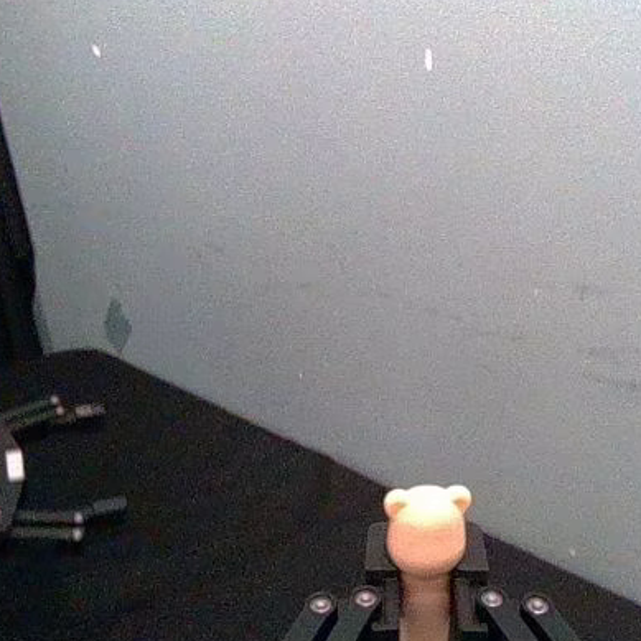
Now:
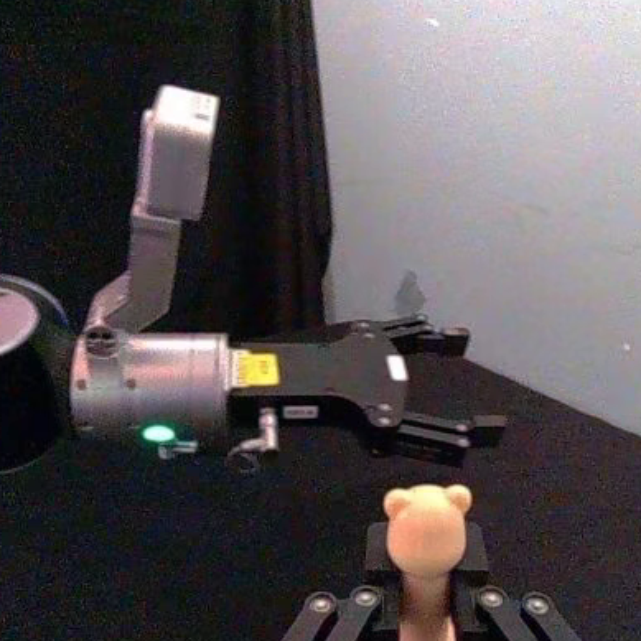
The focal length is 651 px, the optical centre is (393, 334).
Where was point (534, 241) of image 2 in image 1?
[216, 276]
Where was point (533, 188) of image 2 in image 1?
[208, 227]
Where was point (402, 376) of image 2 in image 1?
[19, 474]
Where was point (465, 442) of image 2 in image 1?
[80, 534]
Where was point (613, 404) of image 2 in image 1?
[298, 425]
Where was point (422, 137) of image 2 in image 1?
[105, 167]
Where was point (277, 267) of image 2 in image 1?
out of view
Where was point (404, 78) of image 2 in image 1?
[79, 104]
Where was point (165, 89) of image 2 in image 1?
out of view
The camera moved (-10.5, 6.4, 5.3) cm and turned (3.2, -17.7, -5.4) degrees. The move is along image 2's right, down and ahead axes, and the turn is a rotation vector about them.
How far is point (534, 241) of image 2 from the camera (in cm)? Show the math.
In image 1: (216, 276)
Lens distortion: small
With the camera's turn undone = (216, 276) rotated by (-3.2, 17.7, 5.4) degrees = (426, 308)
Disparity in x = 426 − 534 = -108 px
Pixels from centre = 426 − 393 = 33 px
Depth = (focal length × move right − pixels from centre × move ahead) / disparity = (651 × (-10.5) − 33 × 5.3) / (-108) = (-6835.5 − 174.9) / (-108) = -7010.4 / (-108) = 64.9 cm
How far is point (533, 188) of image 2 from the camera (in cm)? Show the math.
In image 1: (208, 227)
Lens distortion: small
With the camera's turn undone = (208, 227) rotated by (-3.2, 17.7, 5.4) degrees = (423, 260)
Disparity in x = 423 − 533 = -110 px
Pixels from centre = 423 − 393 = 30 px
Depth = (focal length × move right − pixels from centre × move ahead) / disparity = (651 × (-10.5) − 30 × 5.3) / (-110) = (-6835.5 − 159) / (-110) = -6994.5 / (-110) = 63.6 cm
